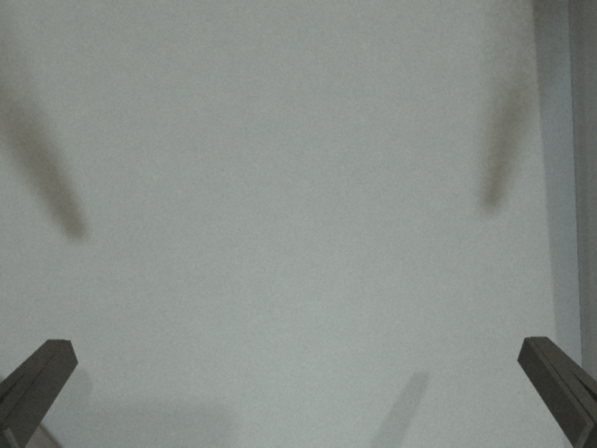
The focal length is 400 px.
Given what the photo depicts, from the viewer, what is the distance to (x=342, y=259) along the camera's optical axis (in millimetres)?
102

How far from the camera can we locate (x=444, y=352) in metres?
0.117

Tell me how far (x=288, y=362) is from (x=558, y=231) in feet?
0.266

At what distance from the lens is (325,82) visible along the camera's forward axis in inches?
3.33

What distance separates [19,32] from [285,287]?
8.0 cm

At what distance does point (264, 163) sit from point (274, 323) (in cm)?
4.5

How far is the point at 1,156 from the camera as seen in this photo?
3.44 inches

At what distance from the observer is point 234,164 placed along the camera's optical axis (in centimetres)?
9.1

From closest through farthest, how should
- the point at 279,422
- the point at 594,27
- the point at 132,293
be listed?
1. the point at 594,27
2. the point at 132,293
3. the point at 279,422

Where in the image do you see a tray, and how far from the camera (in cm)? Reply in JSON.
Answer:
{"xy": [298, 217], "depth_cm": 9.7}

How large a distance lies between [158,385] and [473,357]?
0.308 ft

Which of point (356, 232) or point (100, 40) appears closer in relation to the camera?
point (100, 40)

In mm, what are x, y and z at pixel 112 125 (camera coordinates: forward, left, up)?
(86, 40, 21)

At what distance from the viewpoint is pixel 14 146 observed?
8.7 cm

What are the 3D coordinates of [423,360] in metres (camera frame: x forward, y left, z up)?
(0.118, -0.037, -0.041)

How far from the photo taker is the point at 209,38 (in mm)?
80

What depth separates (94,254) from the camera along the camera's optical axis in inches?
3.86

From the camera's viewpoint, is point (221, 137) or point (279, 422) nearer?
point (221, 137)
